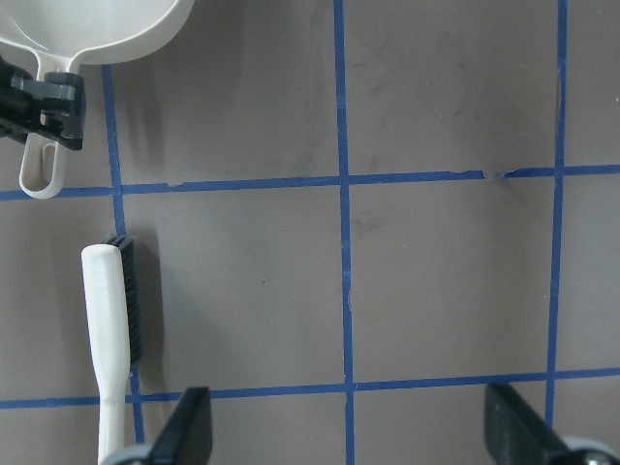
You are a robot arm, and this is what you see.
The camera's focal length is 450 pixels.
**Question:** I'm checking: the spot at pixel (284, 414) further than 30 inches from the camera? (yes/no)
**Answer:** no

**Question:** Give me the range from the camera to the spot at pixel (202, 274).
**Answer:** 19.5 inches

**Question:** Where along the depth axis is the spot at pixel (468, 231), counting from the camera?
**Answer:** 19.6 inches

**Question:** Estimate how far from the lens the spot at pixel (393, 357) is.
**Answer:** 20.3 inches

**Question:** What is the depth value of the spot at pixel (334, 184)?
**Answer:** 19.1 inches

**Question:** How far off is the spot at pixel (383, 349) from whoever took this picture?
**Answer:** 20.2 inches

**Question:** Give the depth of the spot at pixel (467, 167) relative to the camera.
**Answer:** 19.2 inches

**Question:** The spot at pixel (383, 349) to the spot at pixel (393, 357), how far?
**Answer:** 0.7 inches

